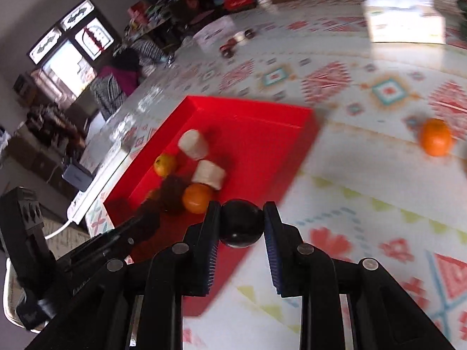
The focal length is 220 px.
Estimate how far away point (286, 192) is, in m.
0.21
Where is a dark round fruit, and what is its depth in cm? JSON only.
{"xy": [241, 225], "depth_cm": 10.5}
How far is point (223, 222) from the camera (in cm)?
10.7
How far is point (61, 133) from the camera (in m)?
2.63
